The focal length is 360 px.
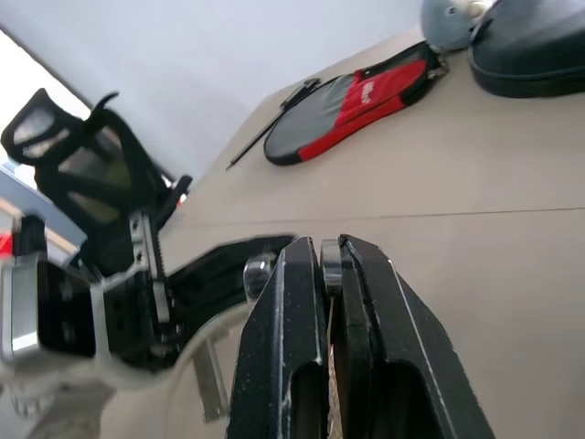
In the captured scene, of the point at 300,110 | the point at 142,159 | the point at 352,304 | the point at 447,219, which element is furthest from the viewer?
the point at 142,159

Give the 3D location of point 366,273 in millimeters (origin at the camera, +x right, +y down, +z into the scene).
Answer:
(16, 11, 73)

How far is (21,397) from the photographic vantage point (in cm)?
18.9

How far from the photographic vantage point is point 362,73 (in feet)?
1.563

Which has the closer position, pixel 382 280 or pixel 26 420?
pixel 382 280

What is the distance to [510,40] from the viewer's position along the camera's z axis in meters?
0.296

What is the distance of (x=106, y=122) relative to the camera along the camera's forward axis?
1003 mm

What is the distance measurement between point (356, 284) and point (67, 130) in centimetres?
116.8

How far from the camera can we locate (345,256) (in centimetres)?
8.3

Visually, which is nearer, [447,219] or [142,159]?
[447,219]

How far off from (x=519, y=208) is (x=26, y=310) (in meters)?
0.264

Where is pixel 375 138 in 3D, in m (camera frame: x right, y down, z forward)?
(0.095, -0.088, 0.394)

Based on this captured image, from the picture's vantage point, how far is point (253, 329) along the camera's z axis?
6.5cm

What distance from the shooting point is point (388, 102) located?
397 mm

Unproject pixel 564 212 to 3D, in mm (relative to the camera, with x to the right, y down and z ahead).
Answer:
(156, -4, 202)

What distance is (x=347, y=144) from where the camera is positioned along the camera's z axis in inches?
16.74

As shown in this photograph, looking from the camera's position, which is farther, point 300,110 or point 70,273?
point 300,110

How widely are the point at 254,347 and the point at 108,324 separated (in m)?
0.146

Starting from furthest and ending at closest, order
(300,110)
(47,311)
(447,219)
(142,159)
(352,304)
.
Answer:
1. (142,159)
2. (300,110)
3. (447,219)
4. (47,311)
5. (352,304)

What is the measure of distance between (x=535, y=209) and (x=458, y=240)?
0.153ft

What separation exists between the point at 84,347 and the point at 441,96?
36.9cm

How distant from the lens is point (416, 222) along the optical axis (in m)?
0.269

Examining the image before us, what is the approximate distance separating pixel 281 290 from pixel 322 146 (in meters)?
0.389
